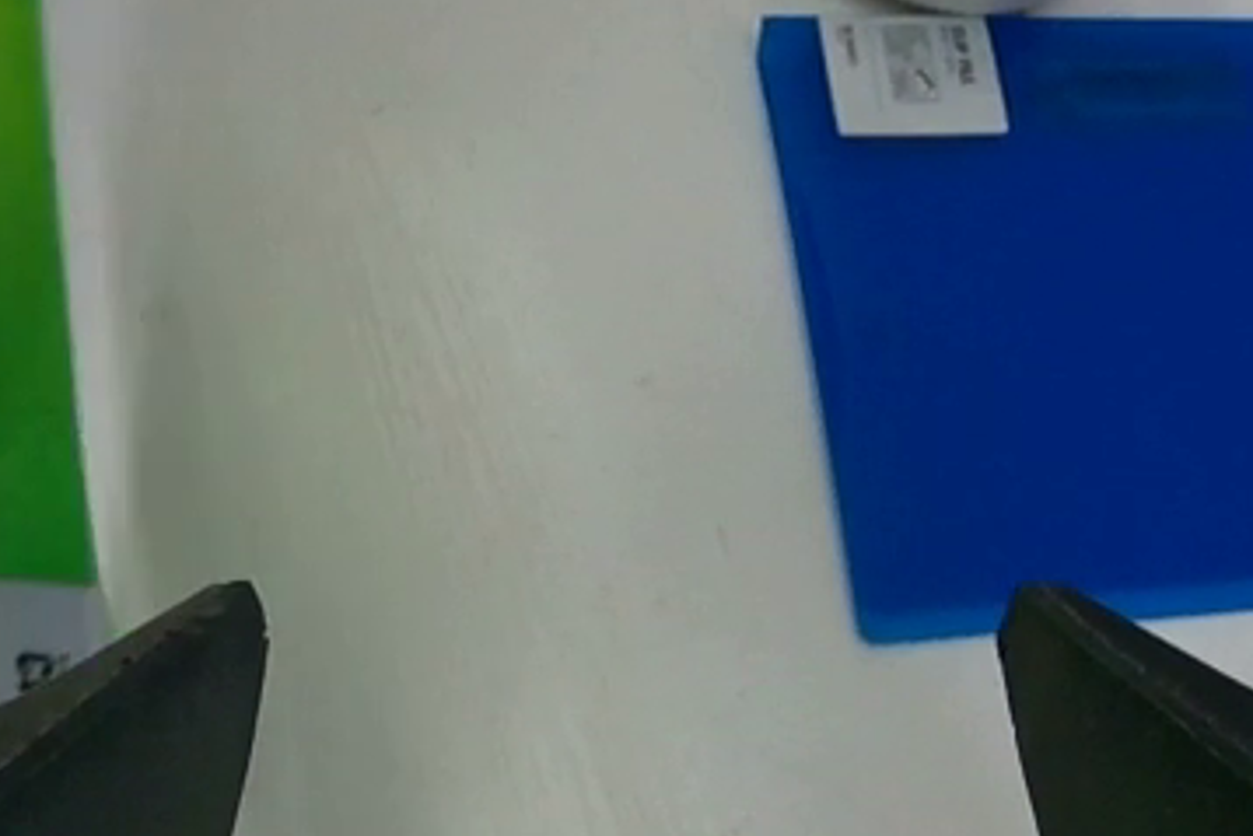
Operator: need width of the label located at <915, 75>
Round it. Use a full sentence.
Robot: The label located at <915, 75> has a width of 7 centimeters.
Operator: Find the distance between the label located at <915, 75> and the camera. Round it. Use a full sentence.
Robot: Seen from the camera, the label located at <915, 75> lies at a depth of 54 centimeters.
